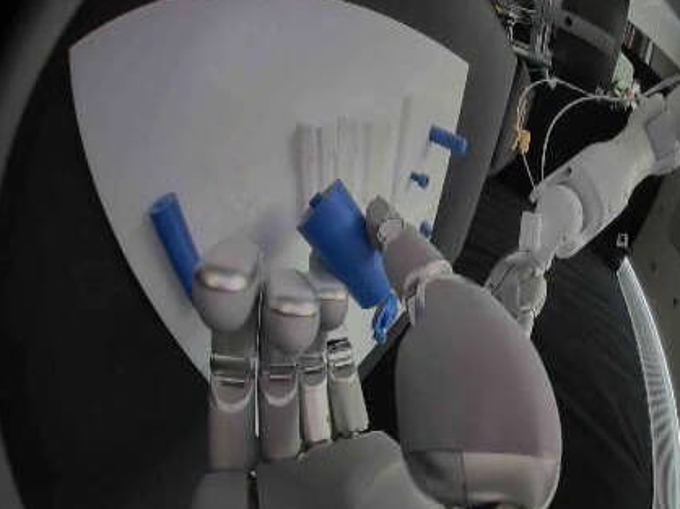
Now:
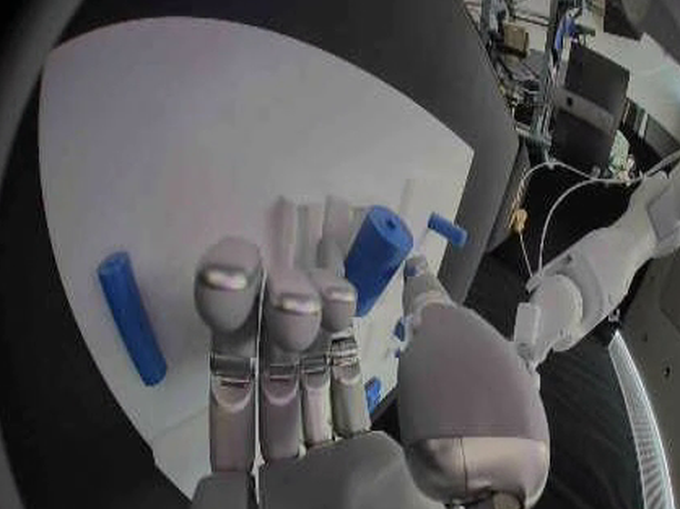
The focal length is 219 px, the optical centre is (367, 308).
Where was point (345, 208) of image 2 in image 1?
[355, 126]
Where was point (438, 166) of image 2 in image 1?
[435, 84]
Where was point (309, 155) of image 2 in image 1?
[321, 83]
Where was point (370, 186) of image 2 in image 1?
[374, 106]
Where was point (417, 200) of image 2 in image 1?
[417, 116]
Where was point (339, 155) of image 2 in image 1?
[345, 80]
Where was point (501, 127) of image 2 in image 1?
[498, 45]
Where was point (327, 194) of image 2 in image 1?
[338, 116]
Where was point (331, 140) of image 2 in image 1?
[338, 68]
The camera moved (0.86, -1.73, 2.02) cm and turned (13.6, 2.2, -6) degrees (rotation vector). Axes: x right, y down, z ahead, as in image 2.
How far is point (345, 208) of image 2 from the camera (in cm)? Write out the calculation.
In image 1: (355, 126)
Lens distortion: too large to triangulate
Depth ~ 13.8 cm
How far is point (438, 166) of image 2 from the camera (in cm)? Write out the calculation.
In image 1: (435, 84)
Lens distortion: too large to triangulate
Depth ~ 20.0 cm
